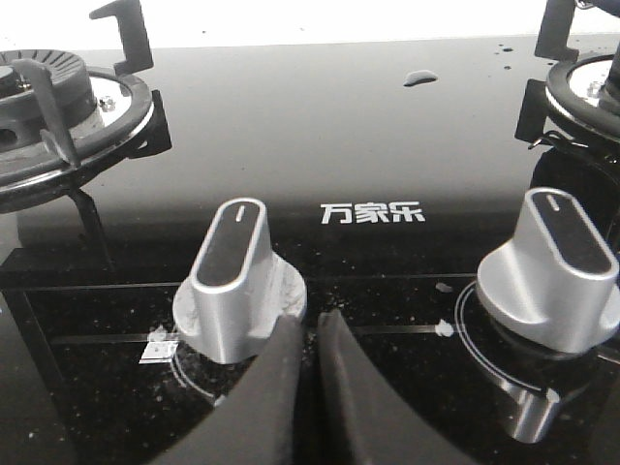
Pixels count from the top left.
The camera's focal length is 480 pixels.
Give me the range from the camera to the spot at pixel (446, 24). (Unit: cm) The spot at pixel (446, 24) sits about 52.4 cm away.
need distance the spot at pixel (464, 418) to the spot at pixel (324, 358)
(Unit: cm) About 6.7 cm.
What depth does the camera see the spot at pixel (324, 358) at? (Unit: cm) Maybe 9.3 cm.
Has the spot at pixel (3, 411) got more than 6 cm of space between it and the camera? yes
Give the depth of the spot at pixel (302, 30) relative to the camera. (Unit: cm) 52.3 cm or so.
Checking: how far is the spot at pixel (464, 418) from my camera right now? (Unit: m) Roughly 0.137 m.
